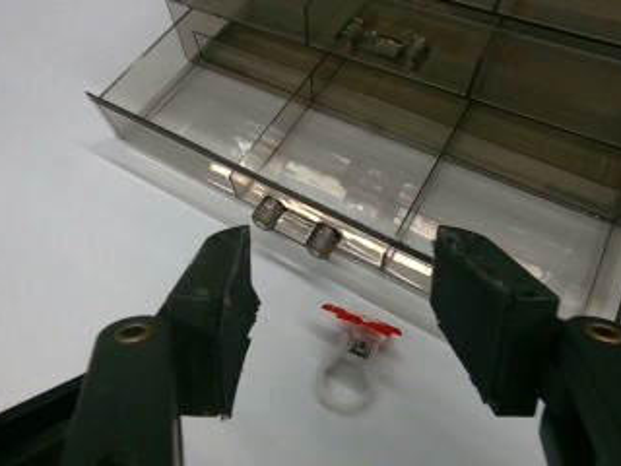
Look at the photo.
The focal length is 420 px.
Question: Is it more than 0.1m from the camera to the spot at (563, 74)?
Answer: yep

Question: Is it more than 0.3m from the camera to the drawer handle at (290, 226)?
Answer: nope

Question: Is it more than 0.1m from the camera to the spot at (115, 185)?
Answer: yep

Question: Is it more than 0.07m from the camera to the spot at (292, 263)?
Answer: yep

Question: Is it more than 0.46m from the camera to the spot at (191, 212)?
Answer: nope

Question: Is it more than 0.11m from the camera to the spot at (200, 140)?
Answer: yep

